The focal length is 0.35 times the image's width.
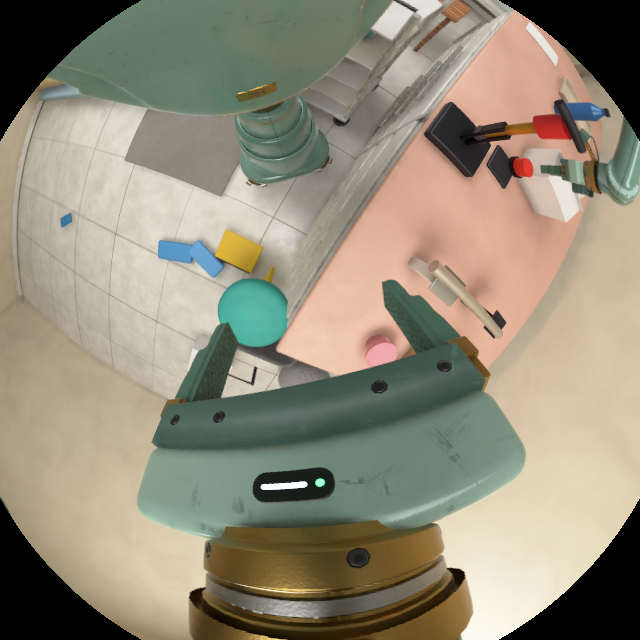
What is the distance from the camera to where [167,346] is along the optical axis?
1702 mm

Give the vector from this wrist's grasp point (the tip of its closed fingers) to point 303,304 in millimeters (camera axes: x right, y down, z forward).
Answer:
(-31, -35, 401)

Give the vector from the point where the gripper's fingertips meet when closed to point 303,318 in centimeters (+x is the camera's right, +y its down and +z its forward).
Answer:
(-3.2, 0.0, 41.5)

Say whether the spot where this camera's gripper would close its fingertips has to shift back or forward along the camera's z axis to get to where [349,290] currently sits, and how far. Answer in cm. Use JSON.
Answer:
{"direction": "forward", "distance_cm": 38.5}

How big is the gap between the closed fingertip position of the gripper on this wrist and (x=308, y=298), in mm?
394

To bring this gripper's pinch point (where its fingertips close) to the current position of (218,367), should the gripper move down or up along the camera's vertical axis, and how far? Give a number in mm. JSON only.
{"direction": "down", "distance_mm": 33}

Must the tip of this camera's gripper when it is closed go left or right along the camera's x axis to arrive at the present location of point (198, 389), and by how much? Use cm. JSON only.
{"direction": "left", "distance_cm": 5.1}

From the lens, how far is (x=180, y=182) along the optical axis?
3.473ft

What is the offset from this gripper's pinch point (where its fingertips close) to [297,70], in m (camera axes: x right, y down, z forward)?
(-0.021, -0.336, 0.007)

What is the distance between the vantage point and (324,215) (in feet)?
3.303

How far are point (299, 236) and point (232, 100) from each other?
1.188 metres

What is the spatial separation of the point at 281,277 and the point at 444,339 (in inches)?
58.03

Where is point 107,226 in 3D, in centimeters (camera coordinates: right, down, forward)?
(-172.1, -75.7, 107.5)

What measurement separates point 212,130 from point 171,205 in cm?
57.5

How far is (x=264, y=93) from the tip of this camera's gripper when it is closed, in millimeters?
333

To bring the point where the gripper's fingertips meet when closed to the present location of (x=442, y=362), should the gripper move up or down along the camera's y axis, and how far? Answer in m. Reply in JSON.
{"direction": "down", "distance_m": 0.017}

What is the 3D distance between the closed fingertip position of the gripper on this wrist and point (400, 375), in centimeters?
10.1

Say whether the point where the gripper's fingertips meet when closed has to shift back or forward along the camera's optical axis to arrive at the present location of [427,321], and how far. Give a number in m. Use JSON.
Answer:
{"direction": "back", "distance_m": 0.057}

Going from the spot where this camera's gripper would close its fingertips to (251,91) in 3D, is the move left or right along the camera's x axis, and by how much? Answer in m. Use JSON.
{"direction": "left", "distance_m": 0.085}

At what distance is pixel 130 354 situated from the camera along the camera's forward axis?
5.634ft
